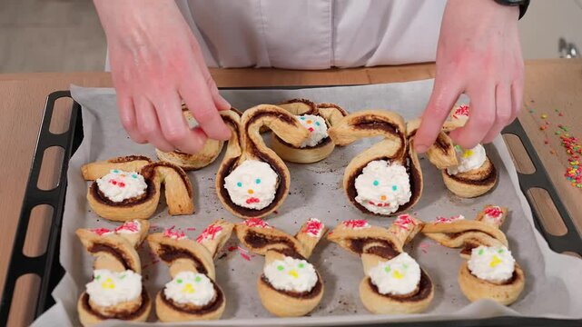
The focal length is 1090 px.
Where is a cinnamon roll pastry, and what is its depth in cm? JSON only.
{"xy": [257, 163], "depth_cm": 95.3}
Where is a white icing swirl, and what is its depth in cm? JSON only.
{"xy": [383, 187], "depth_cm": 93.1}
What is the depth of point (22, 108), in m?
1.063
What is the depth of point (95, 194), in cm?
93.5
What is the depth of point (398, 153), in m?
0.949
